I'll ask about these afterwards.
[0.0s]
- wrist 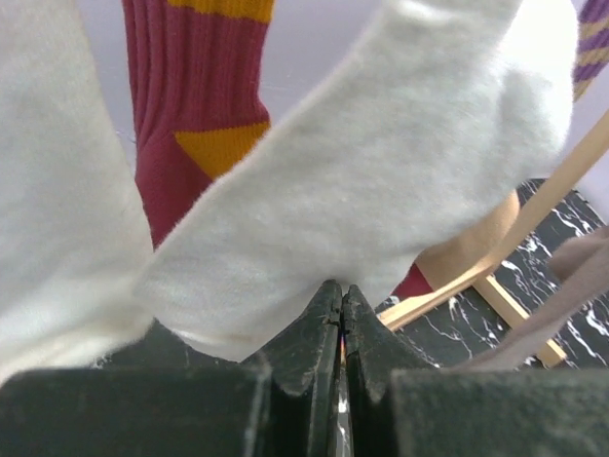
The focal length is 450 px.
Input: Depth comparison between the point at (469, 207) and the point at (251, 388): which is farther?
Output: the point at (469, 207)
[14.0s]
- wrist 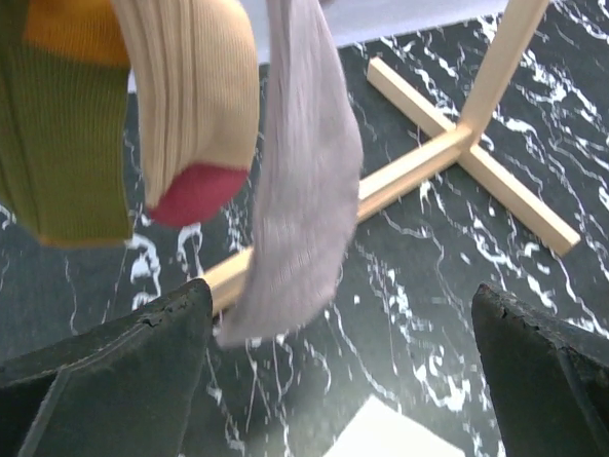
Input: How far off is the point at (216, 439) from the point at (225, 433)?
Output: 0.7 cm
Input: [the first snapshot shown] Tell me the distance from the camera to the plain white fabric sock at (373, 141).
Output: 11.8 cm
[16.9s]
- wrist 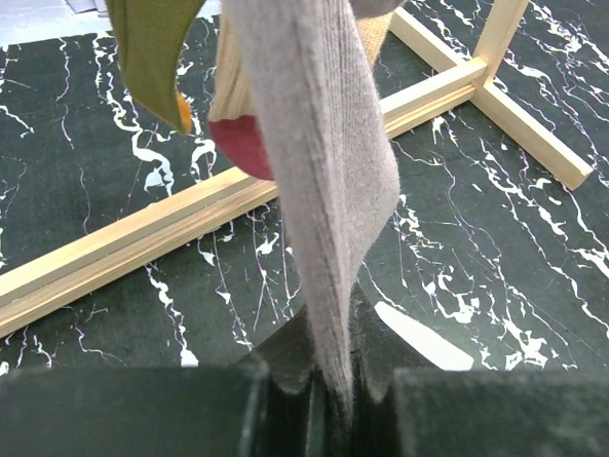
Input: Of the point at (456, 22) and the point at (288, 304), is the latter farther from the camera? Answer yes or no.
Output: no
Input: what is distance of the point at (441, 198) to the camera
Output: 36.1 cm
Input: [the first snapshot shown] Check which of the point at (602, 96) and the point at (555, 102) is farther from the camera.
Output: the point at (602, 96)
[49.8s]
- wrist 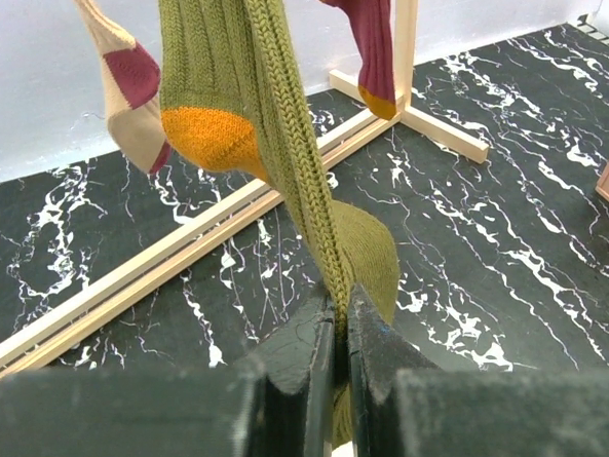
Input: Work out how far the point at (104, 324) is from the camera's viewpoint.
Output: 43.6 cm
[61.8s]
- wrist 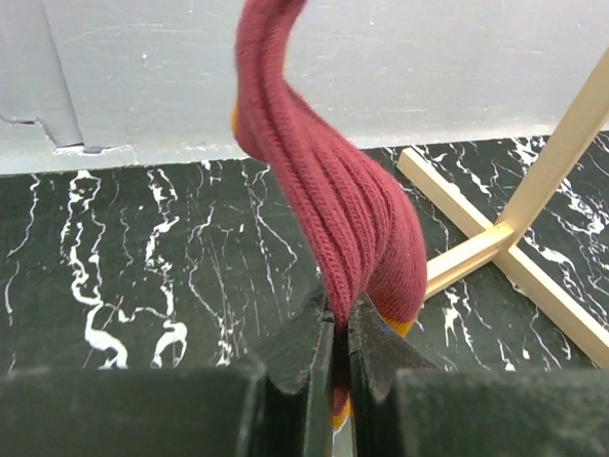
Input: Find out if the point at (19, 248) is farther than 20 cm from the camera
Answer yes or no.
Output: yes
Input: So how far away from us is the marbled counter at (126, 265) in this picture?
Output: 35.2 cm
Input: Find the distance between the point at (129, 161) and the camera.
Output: 42.6 cm
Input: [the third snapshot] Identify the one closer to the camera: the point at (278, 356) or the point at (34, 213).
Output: the point at (278, 356)
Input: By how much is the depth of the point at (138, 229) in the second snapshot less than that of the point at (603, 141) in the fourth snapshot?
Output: 15.5 cm
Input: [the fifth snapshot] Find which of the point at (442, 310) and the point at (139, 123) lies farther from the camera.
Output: the point at (139, 123)
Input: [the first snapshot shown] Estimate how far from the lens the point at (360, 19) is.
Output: 46.4 cm
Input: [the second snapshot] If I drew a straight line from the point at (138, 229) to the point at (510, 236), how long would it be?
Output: 32.1 cm
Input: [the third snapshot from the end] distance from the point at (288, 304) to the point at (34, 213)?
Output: 20.1 cm
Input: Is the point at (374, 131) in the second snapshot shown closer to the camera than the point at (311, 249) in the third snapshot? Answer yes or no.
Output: no
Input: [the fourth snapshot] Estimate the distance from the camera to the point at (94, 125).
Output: 62.3 cm
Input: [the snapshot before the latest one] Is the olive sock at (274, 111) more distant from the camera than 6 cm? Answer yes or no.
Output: yes
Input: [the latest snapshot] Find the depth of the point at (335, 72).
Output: 42.3 cm
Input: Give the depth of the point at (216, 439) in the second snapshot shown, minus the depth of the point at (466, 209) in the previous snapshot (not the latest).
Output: -19.0 cm
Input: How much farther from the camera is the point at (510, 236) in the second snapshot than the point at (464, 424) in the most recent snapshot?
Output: 35.0 cm
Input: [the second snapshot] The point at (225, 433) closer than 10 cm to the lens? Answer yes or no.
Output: no
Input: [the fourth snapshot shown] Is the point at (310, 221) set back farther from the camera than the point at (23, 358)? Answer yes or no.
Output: no
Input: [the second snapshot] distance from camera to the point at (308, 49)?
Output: 11.6 cm
